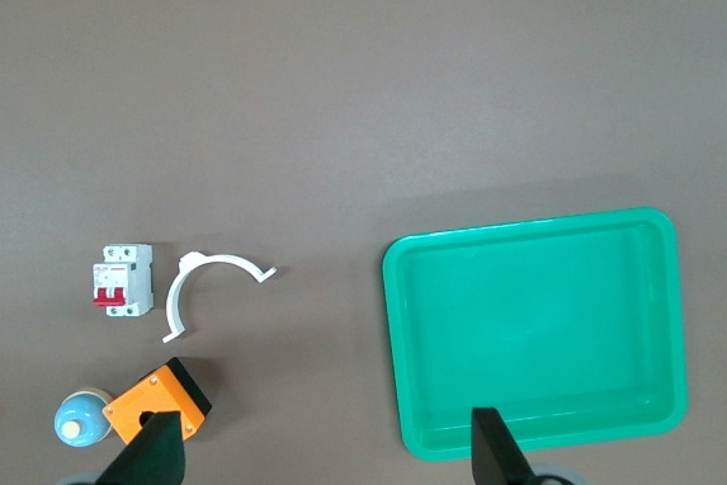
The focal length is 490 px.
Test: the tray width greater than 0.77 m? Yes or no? no
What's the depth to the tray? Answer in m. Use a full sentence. The tray is at a depth of 0.577 m.
